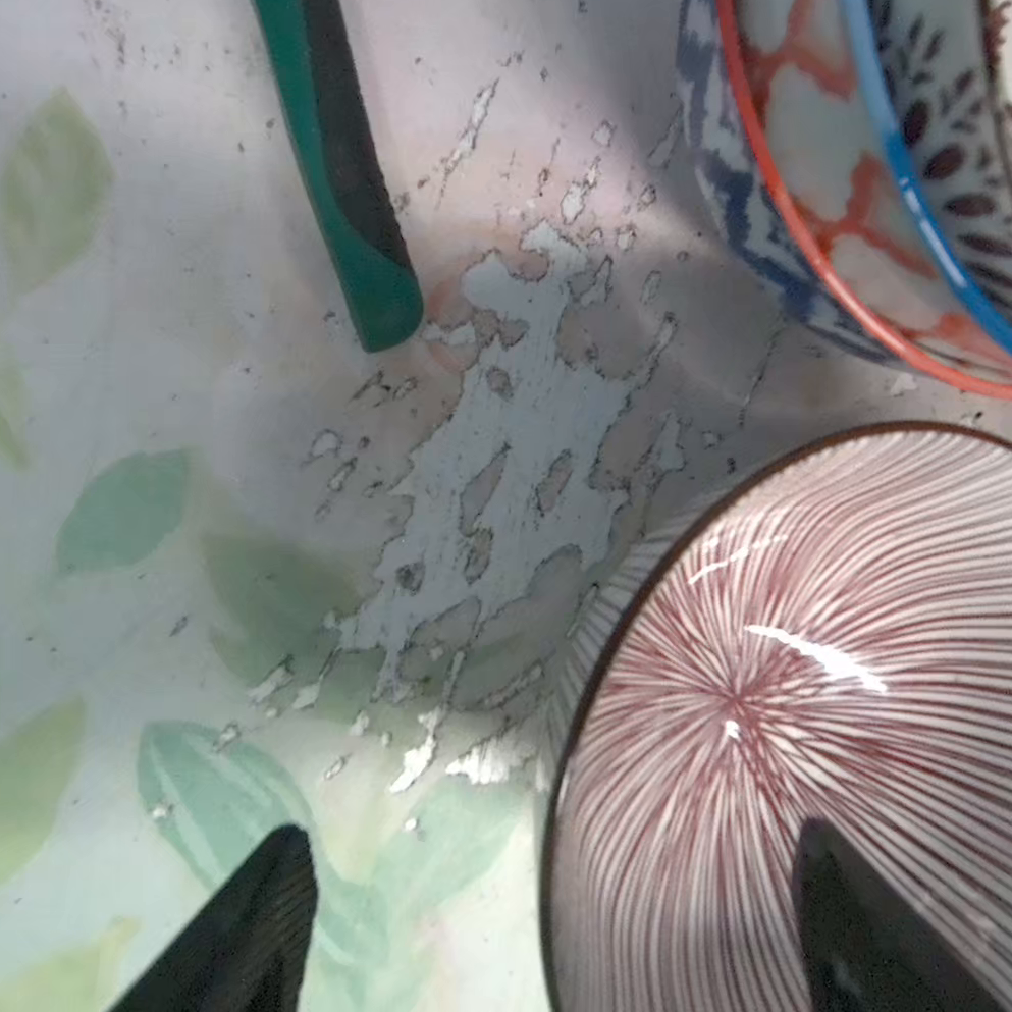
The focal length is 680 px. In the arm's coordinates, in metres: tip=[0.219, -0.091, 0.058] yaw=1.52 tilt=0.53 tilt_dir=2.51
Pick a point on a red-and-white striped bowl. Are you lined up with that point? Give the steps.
Red-and-white striped bowl: pixel (864, 689)
Where the gripper would land: (539, 855)
Error right in the image: about 0.086 m
Error up in the image: about 0.001 m
Image right, in the arm's axes = (cos(yaw), sin(yaw)) = (cos(1.52), sin(1.52)) = (0.051, 0.999)
Image up, in the arm's axes = (-sin(yaw), cos(yaw)) = (-0.999, 0.051)
Move = error right * image right + error up * image up = 0.086 * (0.051, 0.999) + 0.001 * (-0.999, 0.051) = (0.003, 0.086) m
Target = tip + move = (0.219, -0.091) + (0.003, 0.086) = (0.222, -0.005) m
Length of the move = sqrt(0.003^2 + 0.086^2) = 0.086 m
Lined up (within 0.02 m)? 0.086 >= 0.02, so no
